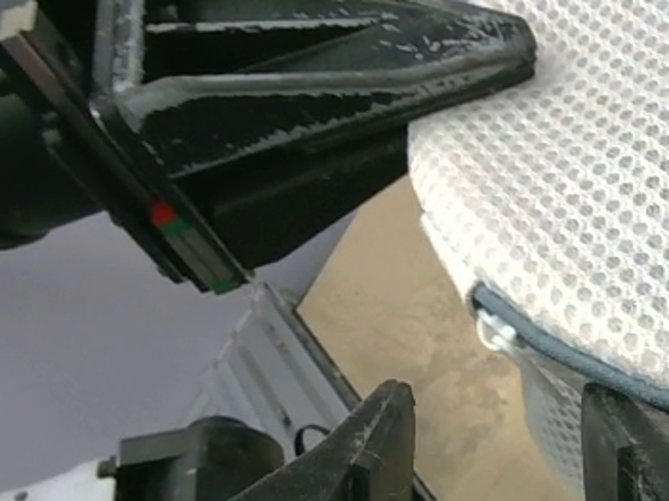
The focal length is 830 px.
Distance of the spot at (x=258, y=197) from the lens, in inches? 7.5 inches.
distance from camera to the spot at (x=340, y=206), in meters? 0.193 meters.
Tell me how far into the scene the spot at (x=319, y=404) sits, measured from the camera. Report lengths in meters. 0.568 meters.
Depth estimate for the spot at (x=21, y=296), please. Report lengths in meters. 0.642 meters.
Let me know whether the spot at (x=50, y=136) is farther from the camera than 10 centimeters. Yes.
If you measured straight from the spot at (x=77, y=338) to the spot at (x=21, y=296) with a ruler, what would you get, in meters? 0.051 meters.
